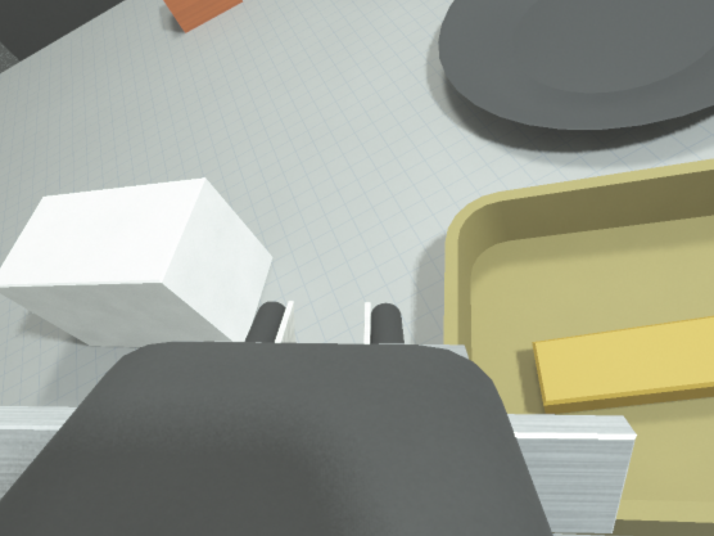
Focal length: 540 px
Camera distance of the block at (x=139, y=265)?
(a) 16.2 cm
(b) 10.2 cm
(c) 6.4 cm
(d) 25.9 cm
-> d
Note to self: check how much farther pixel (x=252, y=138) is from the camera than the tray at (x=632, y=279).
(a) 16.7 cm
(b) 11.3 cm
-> a
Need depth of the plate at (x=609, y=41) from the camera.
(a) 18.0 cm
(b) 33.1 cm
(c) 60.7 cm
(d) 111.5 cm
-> b
